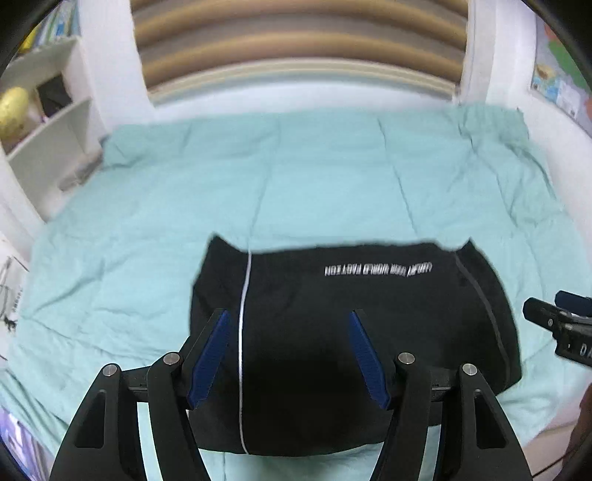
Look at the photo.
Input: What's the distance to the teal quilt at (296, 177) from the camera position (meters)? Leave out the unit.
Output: 0.600
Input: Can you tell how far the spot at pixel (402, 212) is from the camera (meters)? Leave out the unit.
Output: 0.509
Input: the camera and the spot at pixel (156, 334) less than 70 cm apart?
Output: yes
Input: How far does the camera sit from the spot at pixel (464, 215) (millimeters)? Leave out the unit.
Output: 483
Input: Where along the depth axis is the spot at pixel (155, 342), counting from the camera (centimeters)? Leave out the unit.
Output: 32.6
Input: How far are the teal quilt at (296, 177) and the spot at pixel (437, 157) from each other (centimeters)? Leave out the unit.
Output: 50.9
